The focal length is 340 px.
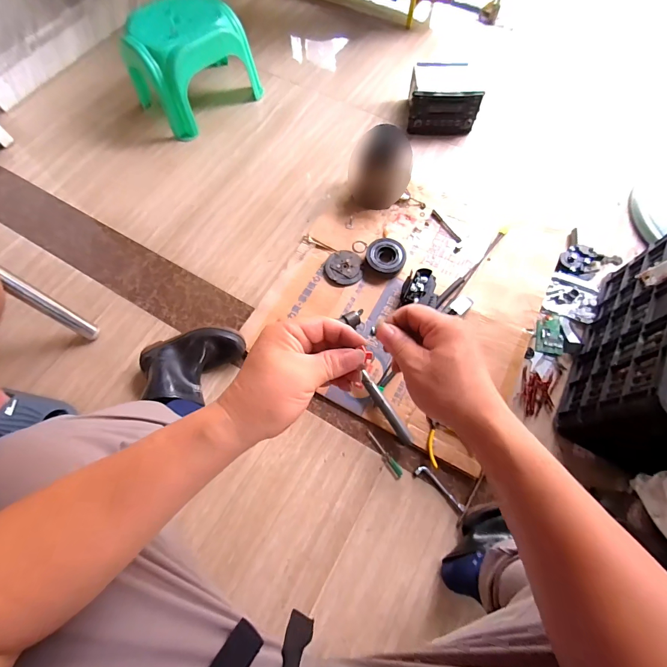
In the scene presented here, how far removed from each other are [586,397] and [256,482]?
720mm

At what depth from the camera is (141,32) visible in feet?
3.196

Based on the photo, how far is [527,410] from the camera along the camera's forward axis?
777 millimetres

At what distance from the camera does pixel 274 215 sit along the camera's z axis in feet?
3.291

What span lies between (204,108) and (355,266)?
90.3cm

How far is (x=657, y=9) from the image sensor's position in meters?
1.434

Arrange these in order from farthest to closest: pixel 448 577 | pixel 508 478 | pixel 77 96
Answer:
pixel 77 96
pixel 448 577
pixel 508 478

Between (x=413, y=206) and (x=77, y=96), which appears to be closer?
(x=413, y=206)

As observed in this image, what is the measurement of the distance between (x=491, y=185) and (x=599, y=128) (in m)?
0.448

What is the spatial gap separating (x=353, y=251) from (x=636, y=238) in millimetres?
789

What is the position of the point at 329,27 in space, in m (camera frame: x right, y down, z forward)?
(-0.017, -1.338, 1.481)

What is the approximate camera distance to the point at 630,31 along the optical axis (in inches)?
53.03

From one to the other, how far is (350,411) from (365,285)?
32.6cm

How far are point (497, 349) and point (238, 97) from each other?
125.6 cm

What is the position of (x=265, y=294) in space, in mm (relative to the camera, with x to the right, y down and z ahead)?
(-181, -104, 896)

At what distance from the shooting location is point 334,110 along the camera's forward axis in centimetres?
121.2

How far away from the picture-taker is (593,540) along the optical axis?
0.673 ft

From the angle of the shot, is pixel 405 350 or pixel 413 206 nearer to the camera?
pixel 405 350

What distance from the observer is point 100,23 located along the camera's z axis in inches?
52.87

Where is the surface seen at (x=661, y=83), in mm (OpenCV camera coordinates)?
(1162, -886, 1197)

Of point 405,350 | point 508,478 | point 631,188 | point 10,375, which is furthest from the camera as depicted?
point 631,188

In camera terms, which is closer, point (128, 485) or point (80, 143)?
point (128, 485)

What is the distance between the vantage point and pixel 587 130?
1.111m
